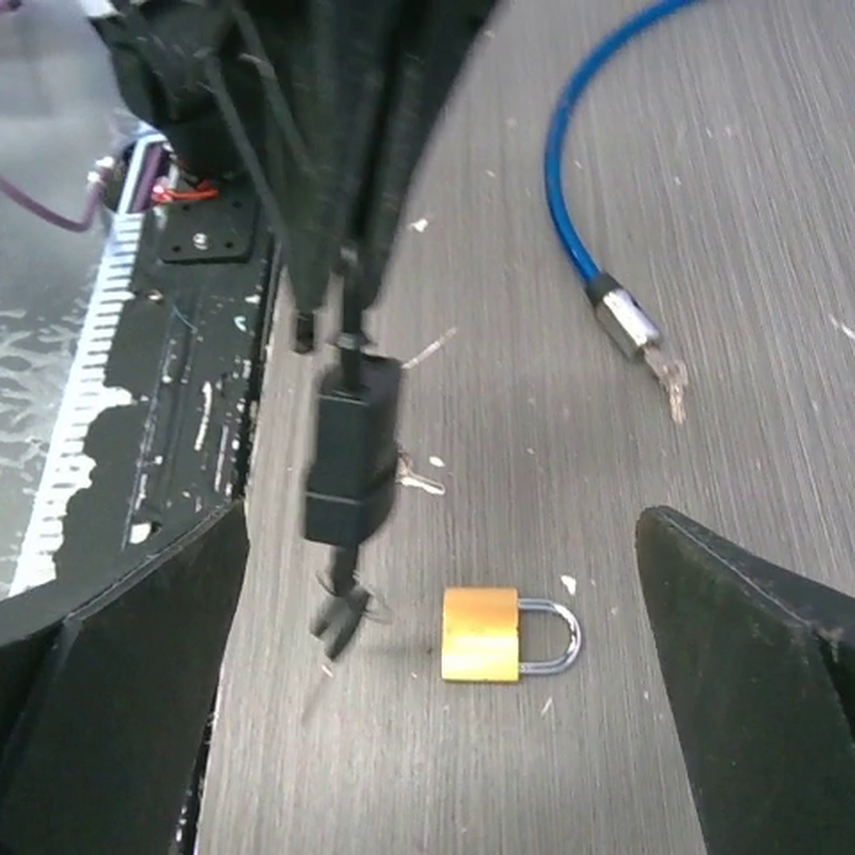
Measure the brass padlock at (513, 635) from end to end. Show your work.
Physical size ≈ 7.1 cm
Edges: (444, 635), (579, 635)
Size in the image = 579 - 444 = 135 px
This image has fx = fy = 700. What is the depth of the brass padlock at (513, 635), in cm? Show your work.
Depth = focal length · physical size / size in the image = 700 · 7.1 / 135 = 36.8 cm
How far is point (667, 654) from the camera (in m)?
0.131
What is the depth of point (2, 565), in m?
0.419
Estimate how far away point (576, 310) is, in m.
0.463
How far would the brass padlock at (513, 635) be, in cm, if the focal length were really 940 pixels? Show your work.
Depth = focal length · physical size / size in the image = 940 · 7.1 / 135 = 49.4 cm
